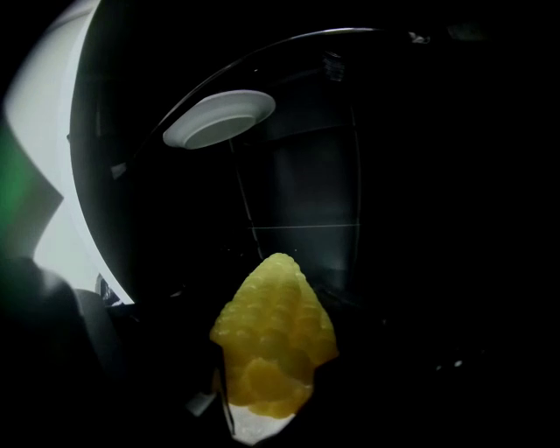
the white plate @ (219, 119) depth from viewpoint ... 12 centimeters
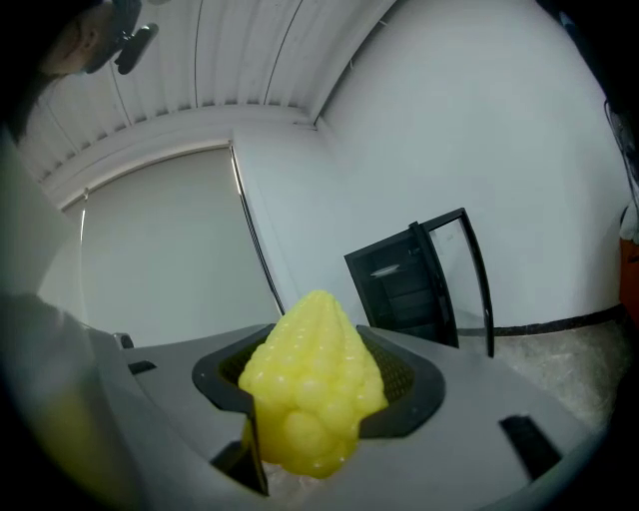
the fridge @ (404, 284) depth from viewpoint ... 88 centimeters
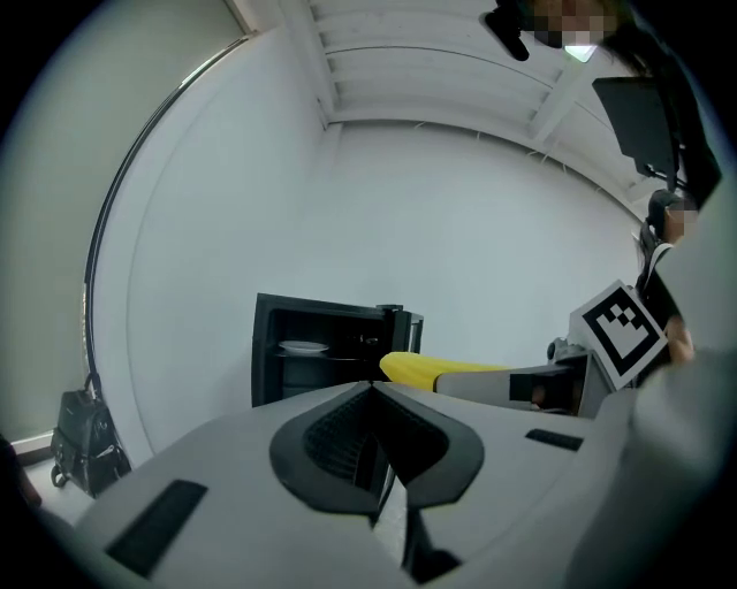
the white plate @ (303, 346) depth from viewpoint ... 58 centimeters
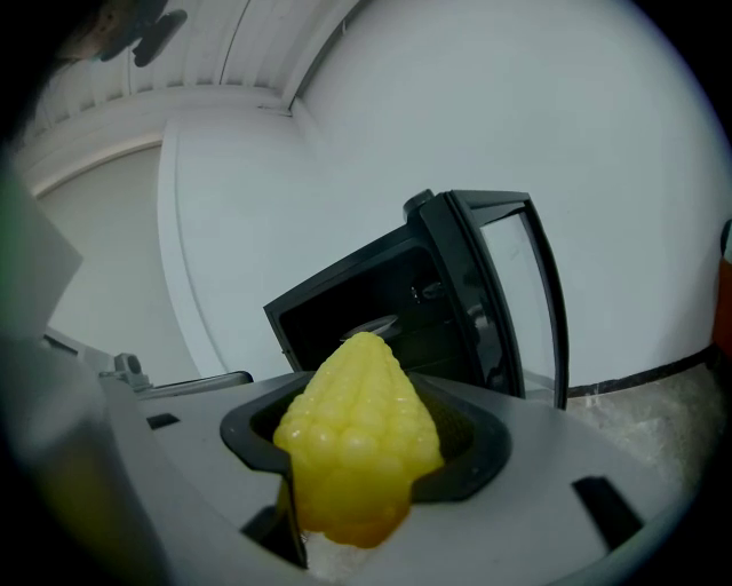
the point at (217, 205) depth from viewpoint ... 64 centimeters
